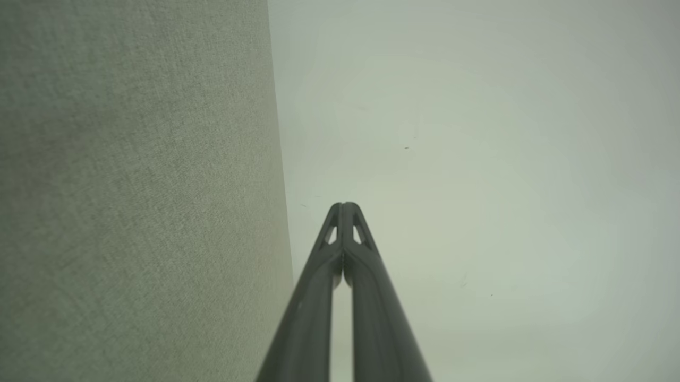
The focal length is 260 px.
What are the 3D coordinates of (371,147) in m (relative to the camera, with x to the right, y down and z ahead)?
(0.075, -0.083, 0.577)

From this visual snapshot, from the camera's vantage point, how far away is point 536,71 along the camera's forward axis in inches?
18.19

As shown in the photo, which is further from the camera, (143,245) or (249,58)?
(249,58)

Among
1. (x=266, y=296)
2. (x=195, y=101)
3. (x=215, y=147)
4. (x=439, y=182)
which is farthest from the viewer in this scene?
(x=439, y=182)

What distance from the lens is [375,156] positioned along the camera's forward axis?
0.59 metres

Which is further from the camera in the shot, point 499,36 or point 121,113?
point 499,36

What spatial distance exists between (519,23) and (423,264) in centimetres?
59.2

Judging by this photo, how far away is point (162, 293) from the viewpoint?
15.6 centimetres

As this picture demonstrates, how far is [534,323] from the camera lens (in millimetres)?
785

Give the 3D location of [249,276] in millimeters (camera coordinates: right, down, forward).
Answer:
(-94, 99, 279)

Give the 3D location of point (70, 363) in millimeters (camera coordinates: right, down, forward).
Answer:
(-117, 79, 106)

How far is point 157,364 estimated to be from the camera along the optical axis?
0.517ft

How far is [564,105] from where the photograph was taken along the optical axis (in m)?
0.48

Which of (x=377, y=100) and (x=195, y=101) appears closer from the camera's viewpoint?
(x=195, y=101)

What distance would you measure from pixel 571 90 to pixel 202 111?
0.62 m

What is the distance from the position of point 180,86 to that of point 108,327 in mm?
133

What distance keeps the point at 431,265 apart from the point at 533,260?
0.26 metres

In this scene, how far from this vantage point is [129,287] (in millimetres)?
133

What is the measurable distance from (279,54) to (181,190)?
0.42 metres

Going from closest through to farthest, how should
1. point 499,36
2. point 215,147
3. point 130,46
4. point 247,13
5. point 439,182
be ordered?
point 130,46 → point 215,147 → point 247,13 → point 499,36 → point 439,182

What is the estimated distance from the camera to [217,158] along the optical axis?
0.20m

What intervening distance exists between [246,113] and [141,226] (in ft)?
0.45

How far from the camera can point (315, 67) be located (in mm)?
504
